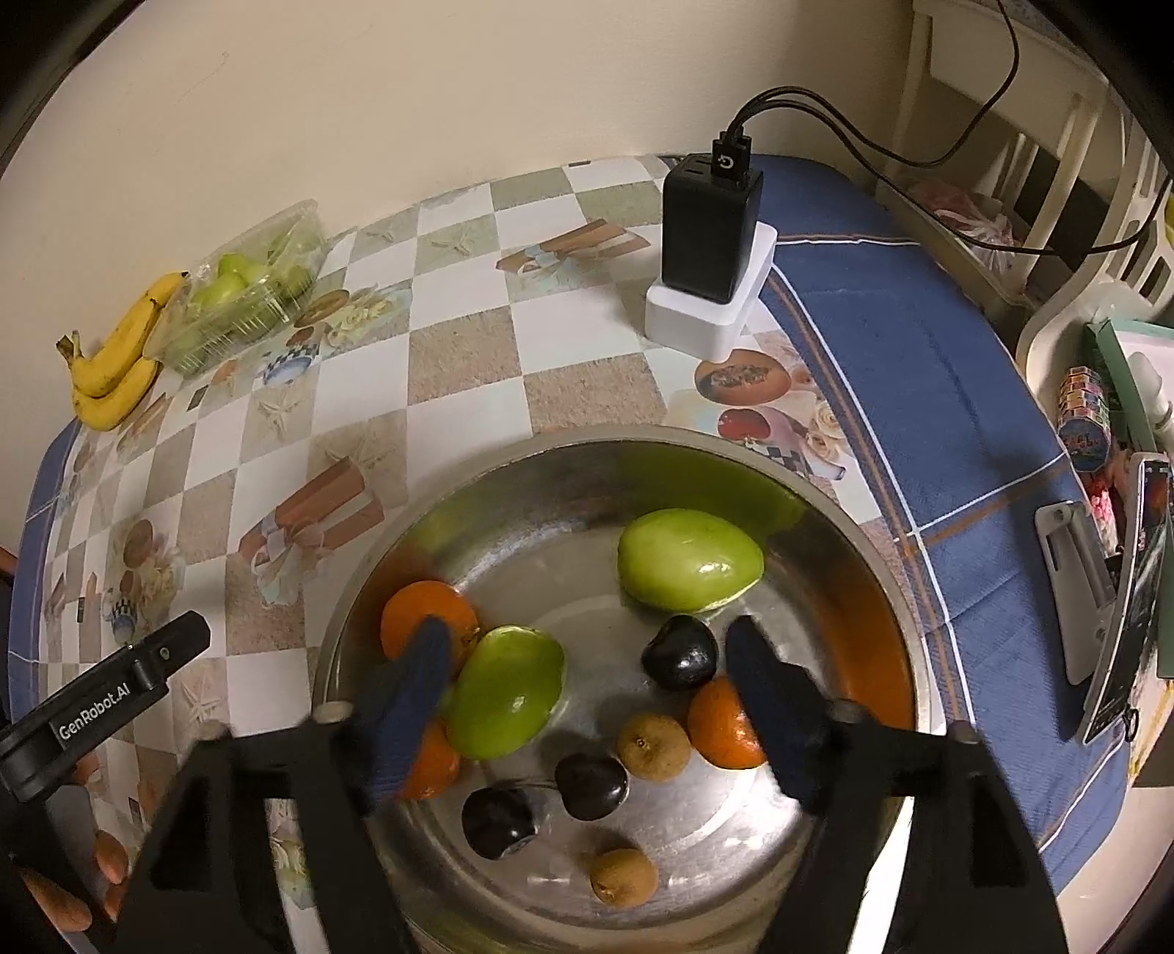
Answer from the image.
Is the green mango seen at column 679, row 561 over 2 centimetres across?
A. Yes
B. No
A. Yes
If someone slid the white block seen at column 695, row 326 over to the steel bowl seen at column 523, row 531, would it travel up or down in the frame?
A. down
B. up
A. down
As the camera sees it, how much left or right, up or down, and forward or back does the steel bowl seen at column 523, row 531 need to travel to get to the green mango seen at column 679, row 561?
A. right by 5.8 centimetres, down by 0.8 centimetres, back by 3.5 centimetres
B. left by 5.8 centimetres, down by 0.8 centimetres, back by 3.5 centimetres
A. right by 5.8 centimetres, down by 0.8 centimetres, back by 3.5 centimetres
